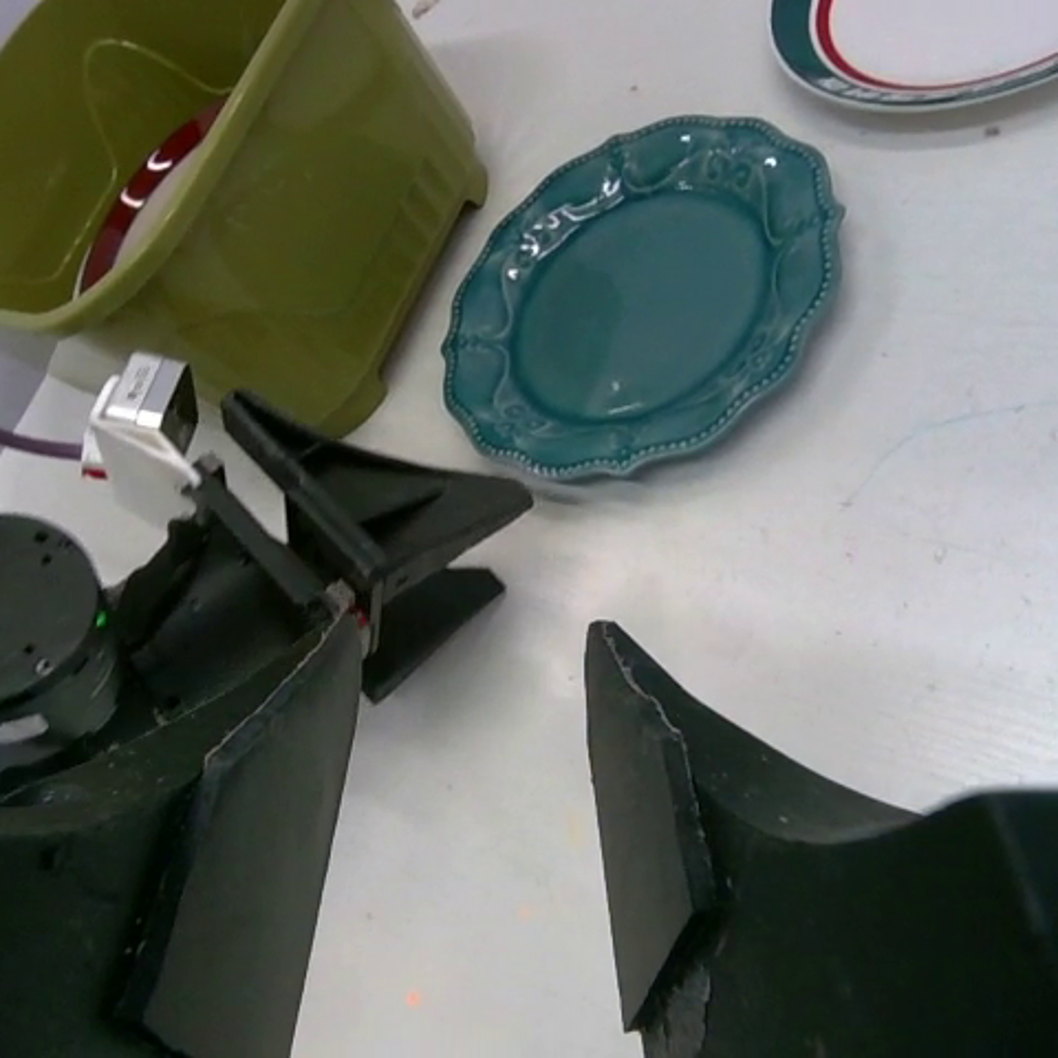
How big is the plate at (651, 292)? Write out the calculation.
Physical size: about 20.2 cm
Edge pixels: (474, 443), (814, 152)
Size in pixels = sqrt((814 - 474)^2 + (443 - 152)^2) = 448 px
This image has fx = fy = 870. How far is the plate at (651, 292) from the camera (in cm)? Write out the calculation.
Depth = focal length * physical size / size in pixels = 870 * 20.2 / 448 = 39.2 cm
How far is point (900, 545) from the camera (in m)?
0.319
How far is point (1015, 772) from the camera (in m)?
0.273
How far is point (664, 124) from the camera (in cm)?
43.8
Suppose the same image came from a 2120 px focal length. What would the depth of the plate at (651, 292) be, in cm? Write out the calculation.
Depth = focal length * physical size / size in pixels = 2120 * 20.2 / 448 = 95.6 cm
